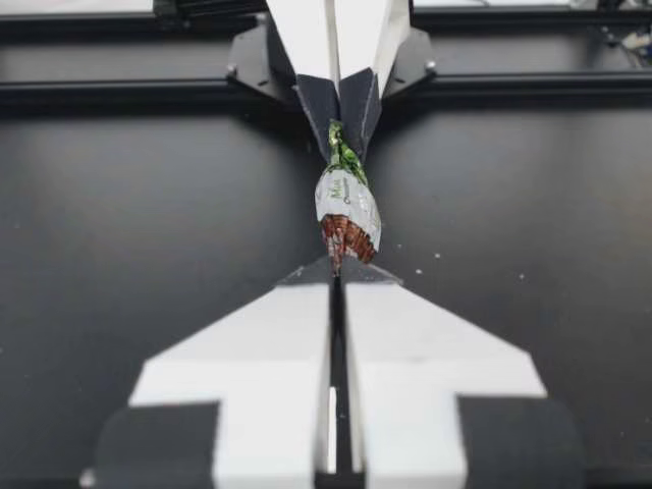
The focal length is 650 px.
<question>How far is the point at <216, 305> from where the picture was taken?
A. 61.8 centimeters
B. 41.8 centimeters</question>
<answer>B.</answer>
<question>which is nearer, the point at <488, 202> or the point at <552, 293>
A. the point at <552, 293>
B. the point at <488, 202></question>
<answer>A.</answer>
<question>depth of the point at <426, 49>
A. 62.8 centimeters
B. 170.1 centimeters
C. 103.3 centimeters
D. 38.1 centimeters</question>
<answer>A.</answer>
